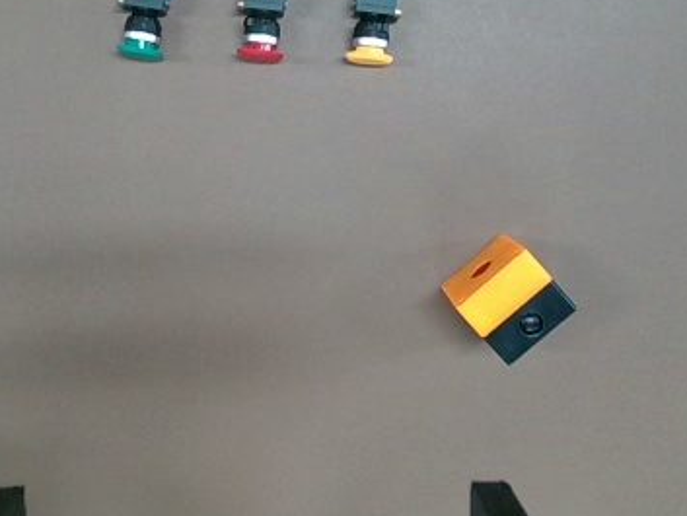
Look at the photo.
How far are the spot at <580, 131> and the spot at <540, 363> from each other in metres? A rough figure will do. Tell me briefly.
Taking depth into account, the spot at <580, 131> and the spot at <540, 363> are 0.21 m apart.

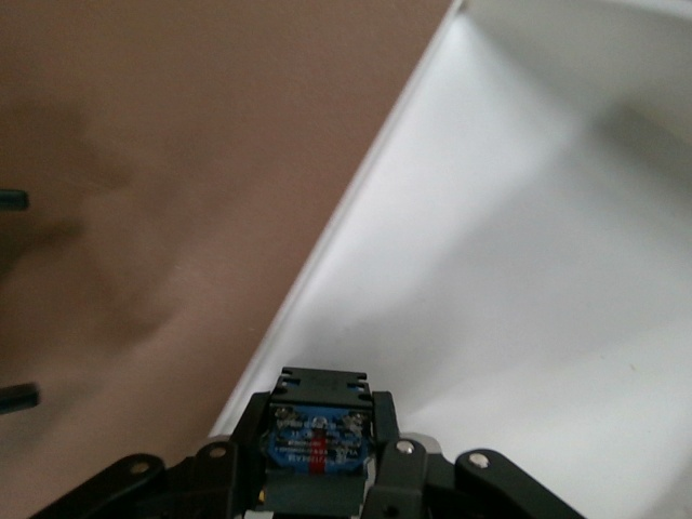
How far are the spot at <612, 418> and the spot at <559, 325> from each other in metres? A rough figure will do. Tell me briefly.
Taking depth into account, the spot at <612, 418> and the spot at <559, 325> are 0.05 m apart.

